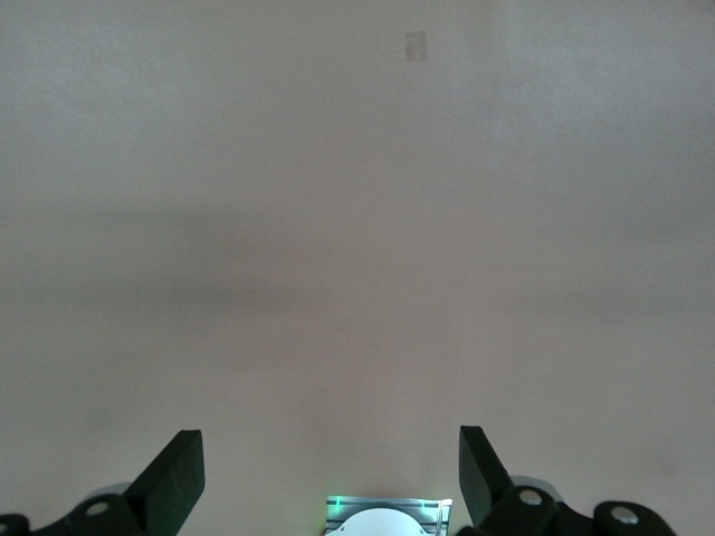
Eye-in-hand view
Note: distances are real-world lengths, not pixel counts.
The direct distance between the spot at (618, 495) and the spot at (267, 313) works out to 60.1 centimetres.
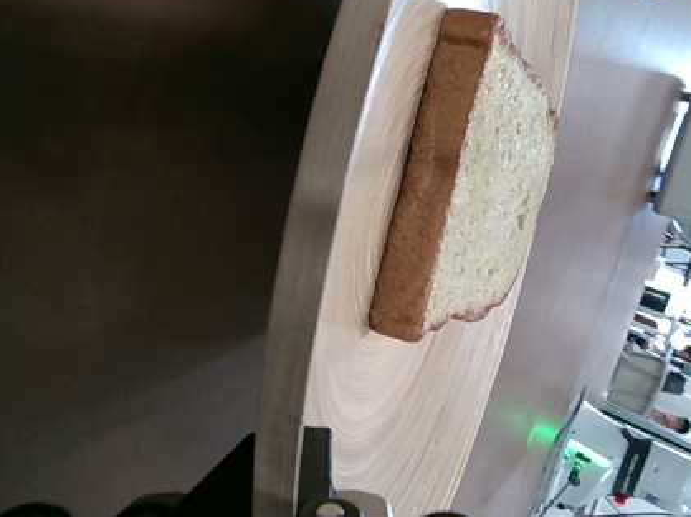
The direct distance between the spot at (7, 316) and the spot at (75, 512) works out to 7.0 centimetres.
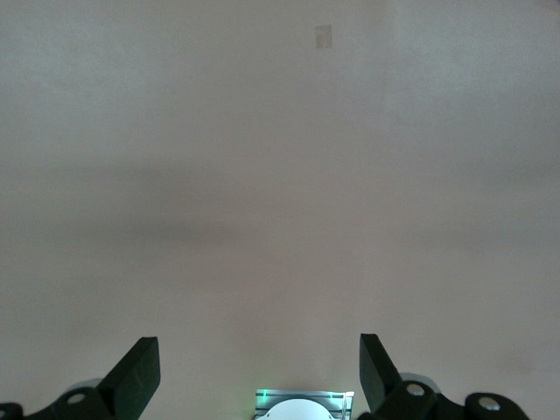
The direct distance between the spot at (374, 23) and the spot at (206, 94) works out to 26.2 centimetres.
